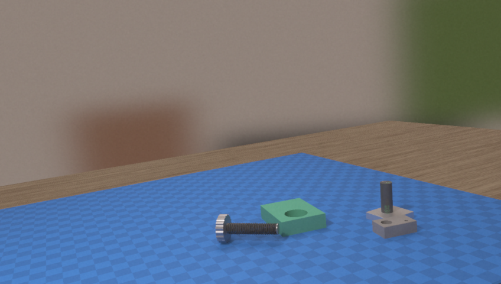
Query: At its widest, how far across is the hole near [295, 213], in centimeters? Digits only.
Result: 4.2
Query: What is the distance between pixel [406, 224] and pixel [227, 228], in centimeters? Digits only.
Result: 29.5
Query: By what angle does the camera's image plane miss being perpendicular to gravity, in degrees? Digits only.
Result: 81
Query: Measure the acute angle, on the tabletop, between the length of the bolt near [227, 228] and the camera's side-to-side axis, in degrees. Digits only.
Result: 15
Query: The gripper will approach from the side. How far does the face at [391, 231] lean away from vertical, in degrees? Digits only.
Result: 0
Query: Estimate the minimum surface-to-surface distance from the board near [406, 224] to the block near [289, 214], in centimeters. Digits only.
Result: 8.0
